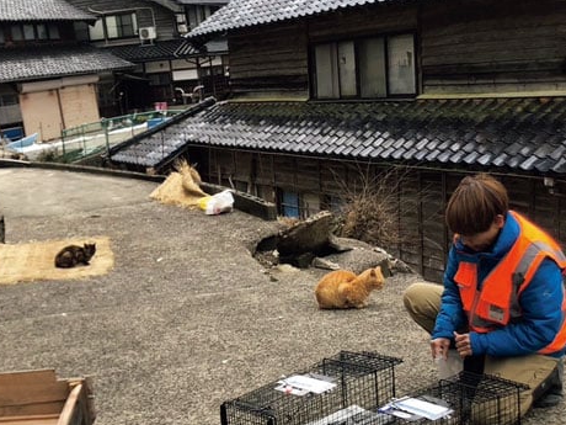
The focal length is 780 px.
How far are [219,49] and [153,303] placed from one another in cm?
2544

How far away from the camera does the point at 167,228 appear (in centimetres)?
1030

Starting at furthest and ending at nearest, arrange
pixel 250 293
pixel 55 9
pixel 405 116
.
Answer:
pixel 55 9 > pixel 405 116 > pixel 250 293

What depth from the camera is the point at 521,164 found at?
8.59 m

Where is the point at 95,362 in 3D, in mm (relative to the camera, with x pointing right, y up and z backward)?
(-1404, -1123, -5721)

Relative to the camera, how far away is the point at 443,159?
31.7ft

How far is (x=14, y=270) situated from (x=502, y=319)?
6.10 meters

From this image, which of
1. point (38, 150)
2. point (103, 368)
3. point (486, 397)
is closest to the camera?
point (486, 397)

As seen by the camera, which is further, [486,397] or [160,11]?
[160,11]

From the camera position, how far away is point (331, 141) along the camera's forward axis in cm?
1207

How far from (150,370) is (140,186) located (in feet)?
28.5

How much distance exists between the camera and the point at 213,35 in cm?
1532

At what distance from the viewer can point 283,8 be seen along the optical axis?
13794 mm

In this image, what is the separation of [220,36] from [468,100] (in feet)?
19.6

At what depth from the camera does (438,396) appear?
399cm

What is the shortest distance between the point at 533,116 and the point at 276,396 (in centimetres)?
632

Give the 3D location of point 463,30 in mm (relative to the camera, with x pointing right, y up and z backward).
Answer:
(2445, 2447, -10847)

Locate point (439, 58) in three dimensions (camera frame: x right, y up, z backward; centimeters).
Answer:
(222, 215, -1127)

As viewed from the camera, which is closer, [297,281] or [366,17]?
[297,281]

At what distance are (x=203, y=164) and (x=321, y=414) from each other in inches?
486

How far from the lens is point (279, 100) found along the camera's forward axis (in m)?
14.9

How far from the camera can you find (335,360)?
478 centimetres
